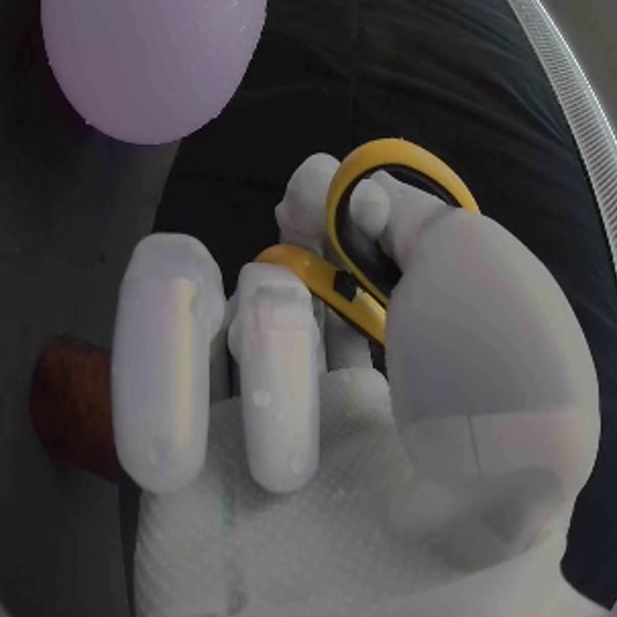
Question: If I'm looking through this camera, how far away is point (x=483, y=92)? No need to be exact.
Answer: 89 cm

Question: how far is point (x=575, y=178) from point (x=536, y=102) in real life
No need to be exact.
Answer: 41 cm

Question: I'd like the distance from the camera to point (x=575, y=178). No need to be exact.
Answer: 86 cm

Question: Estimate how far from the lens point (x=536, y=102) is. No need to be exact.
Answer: 93 cm

